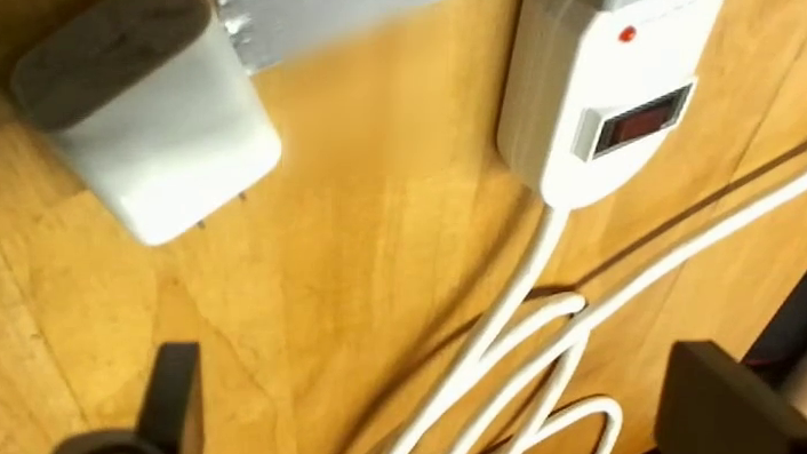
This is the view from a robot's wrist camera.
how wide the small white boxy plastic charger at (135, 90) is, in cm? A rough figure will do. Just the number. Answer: 4
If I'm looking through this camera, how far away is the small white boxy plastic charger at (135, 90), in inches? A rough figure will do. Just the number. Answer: 6
